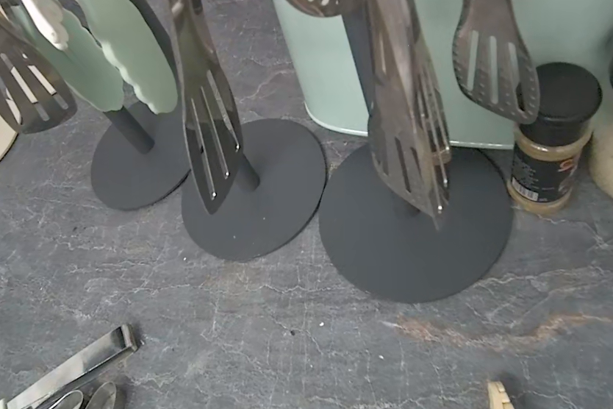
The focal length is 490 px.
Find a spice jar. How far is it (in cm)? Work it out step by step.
Location: (550, 142)
Opposite edges: (518, 126), (582, 148)
Size in pixels = √((582 − 518)² + (148 − 126)²) = 68 px
Physical size ≈ 3.9 cm
Depth = focal length × physical size / size in pixels = 490 × 3.9 / 68 = 28.1 cm
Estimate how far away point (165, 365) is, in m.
0.385
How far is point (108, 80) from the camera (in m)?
0.322
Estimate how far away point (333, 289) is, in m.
0.369
